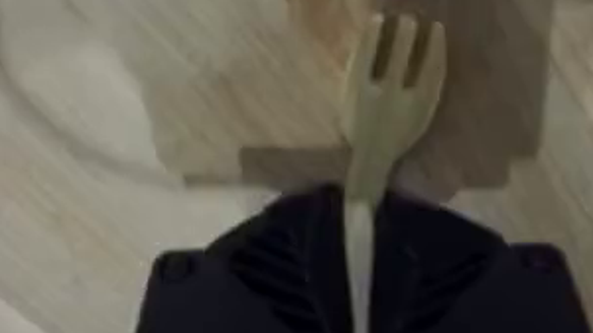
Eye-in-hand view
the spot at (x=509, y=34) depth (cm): 18
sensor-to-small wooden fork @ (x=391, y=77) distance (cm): 19
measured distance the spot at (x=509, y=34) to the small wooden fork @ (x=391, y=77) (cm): 3
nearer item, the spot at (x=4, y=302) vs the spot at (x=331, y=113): spot at (x=331, y=113)
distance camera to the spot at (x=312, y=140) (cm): 20
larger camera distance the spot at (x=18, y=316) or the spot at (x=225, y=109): spot at (x=18, y=316)
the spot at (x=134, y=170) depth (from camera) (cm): 21
